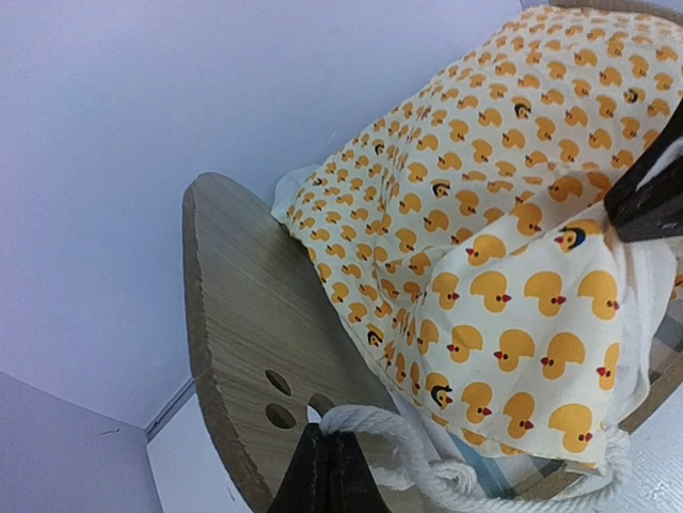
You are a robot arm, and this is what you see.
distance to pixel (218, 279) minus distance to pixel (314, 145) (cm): -33
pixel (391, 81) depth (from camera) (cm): 53
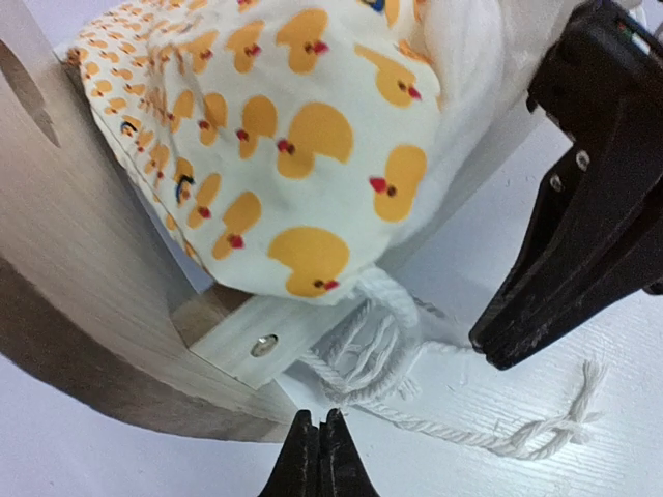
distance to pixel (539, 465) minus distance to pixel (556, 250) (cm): 7
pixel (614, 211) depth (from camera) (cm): 6
